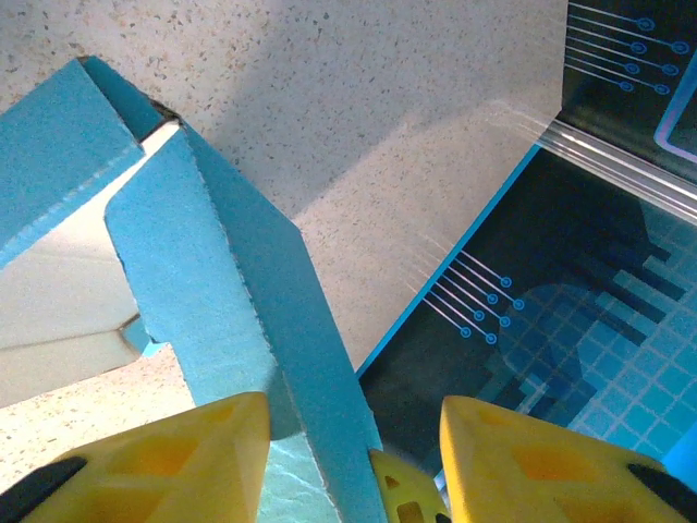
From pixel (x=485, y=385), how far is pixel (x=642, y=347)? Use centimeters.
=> roughly 23.8 cm
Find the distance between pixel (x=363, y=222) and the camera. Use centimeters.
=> roughly 44.2 cm
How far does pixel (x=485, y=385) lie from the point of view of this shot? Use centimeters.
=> roughly 70.6 cm
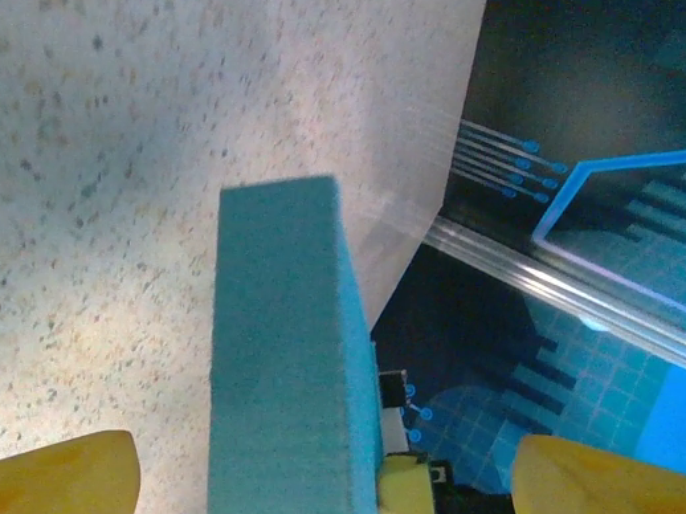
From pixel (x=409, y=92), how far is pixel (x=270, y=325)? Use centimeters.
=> roughly 30.8 cm
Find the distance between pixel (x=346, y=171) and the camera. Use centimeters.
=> roughly 32.9 cm
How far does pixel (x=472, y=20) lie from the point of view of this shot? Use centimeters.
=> roughly 44.4 cm
